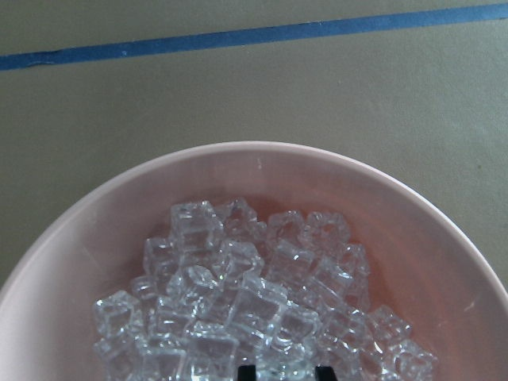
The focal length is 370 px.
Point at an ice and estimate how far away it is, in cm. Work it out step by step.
Location: (117, 313)
Edges: (94, 318), (141, 308)
Apparent span = √((141 - 94)² + (318 - 308)²) = 48 px
Physical span ≈ 2.3 cm
Distance = focal length · physical span / apparent span = 370 · 2.3 / 48 = 17.7 cm
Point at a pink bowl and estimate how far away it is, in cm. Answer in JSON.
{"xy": [431, 274], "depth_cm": 15.7}
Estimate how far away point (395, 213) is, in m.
0.15
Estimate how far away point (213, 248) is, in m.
0.18
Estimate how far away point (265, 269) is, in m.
0.19
